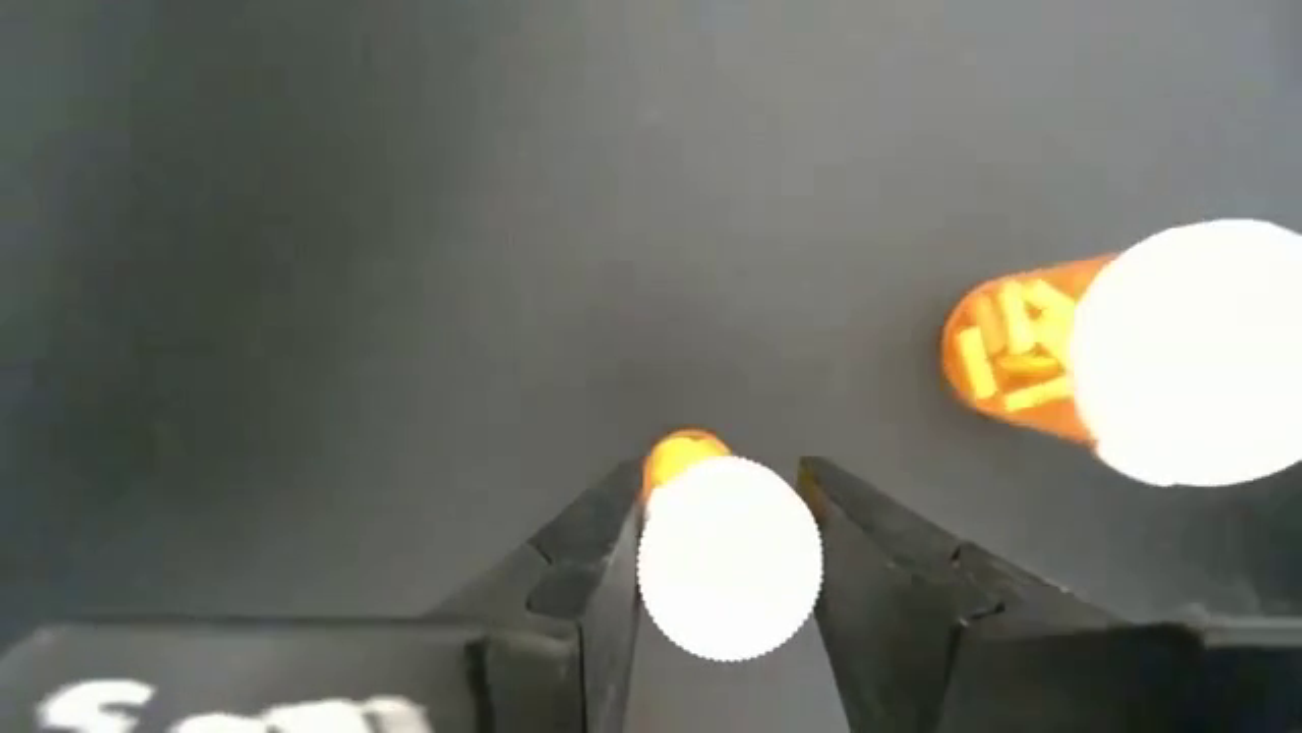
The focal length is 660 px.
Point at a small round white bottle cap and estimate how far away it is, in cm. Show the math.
Pixel: (1187, 332)
Opposite edges: (1186, 227), (1186, 483)
Span in pixels = 483 - 227 = 256 px
Physical span ~ 4.4 cm
Depth = focal length * physical span / span in pixels = 660 * 4.4 / 256 = 11.3 cm
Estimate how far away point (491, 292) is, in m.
0.173
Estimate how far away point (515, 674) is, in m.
0.041
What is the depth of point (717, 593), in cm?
9.1
